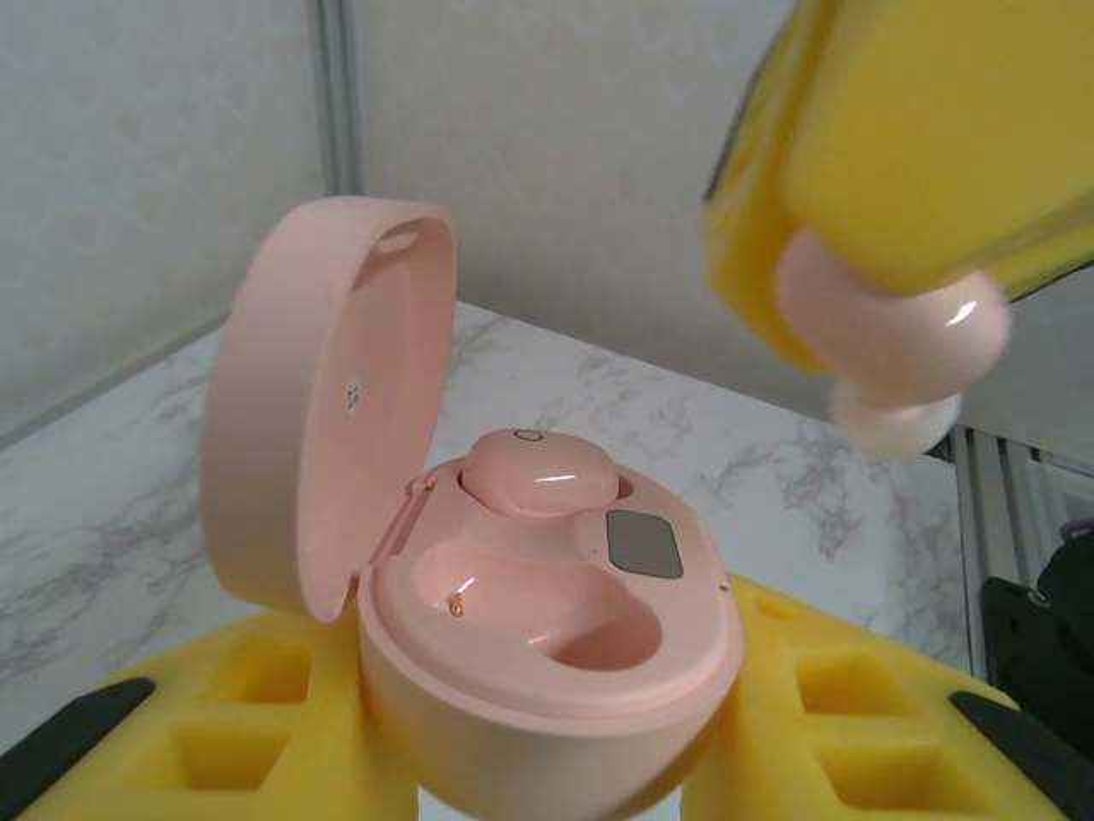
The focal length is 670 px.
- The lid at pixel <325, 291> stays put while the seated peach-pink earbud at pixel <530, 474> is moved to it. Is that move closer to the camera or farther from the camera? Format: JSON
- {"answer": "closer"}
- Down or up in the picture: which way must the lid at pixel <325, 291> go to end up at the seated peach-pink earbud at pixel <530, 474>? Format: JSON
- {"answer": "down"}
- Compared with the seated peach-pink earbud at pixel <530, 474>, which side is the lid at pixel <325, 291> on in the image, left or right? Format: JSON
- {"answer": "left"}
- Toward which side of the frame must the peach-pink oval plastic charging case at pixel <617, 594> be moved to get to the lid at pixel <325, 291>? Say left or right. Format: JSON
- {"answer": "left"}
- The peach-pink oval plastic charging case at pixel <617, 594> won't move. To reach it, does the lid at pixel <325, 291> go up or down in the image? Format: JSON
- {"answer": "down"}
